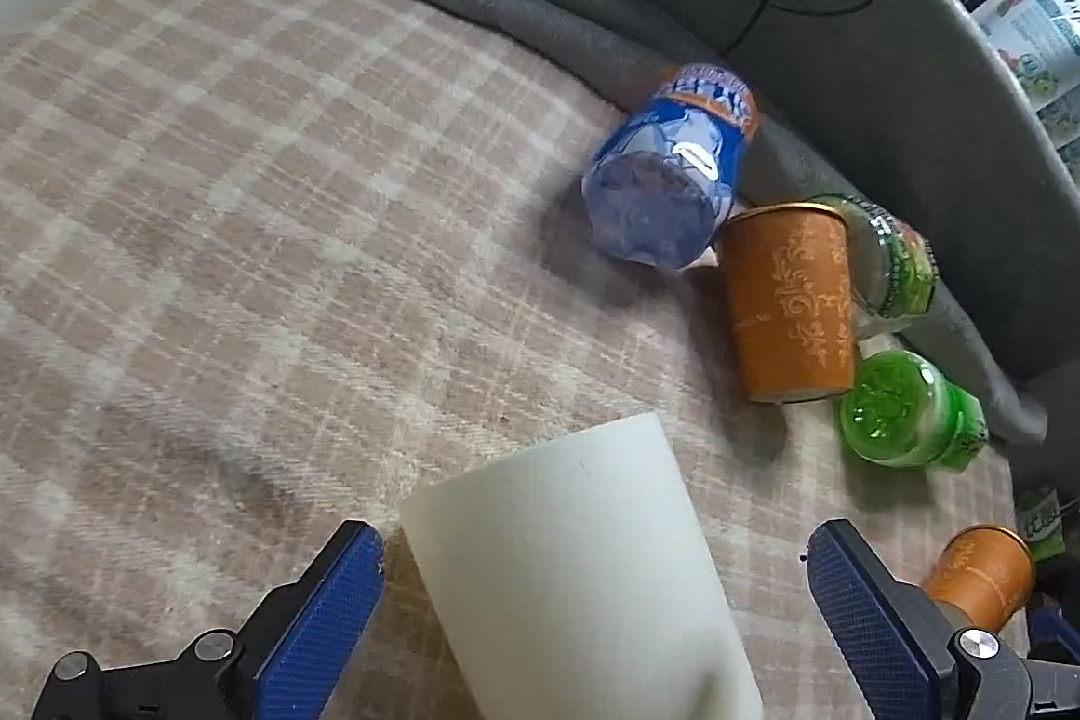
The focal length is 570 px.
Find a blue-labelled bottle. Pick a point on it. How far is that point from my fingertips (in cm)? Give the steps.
Where the fingertips would meet: at (597, 517), depth ≈ 13.1 cm
Blue-labelled bottle: at (665, 167), depth ≈ 21.8 cm
Forward = object depth - fingertip depth = 21.8 - 13.1 = 8.7 cm
Right of the fingertips ≈ 2.7 cm
Down from the fingertips ≈ -11.4 cm
Distance = sqrt(forward^2 + right^2 + down^2) = sqrt(8.7^2 + 2.7^2 + (-11.4)^2) = 14.6 cm
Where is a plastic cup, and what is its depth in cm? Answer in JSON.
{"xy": [586, 624], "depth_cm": 11.0}
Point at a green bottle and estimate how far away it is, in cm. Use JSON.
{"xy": [907, 416], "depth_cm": 28.0}
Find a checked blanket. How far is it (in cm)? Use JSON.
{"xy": [172, 233], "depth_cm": 14.8}
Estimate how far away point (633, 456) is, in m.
0.125
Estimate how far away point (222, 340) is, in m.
0.148
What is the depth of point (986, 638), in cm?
6.6
